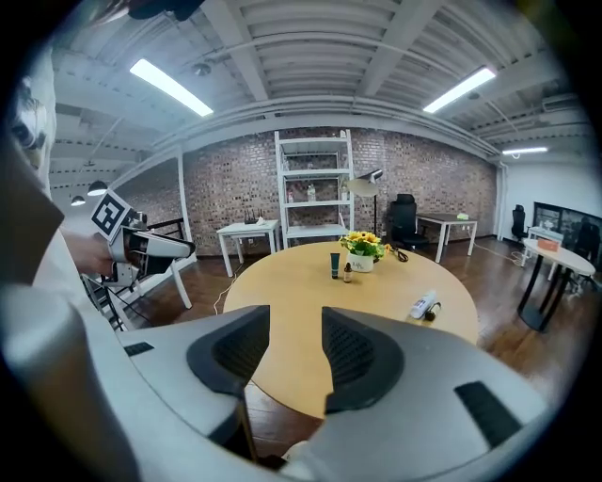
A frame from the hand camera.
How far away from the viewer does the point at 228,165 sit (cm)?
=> approx. 241.2 cm
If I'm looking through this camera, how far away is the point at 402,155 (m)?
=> approx. 2.180 m
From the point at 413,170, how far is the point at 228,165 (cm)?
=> approx. 366.4 cm
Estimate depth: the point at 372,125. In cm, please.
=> approx. 207.7 cm
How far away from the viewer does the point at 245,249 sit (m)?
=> approx. 2.764 m
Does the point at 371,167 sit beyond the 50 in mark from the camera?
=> yes
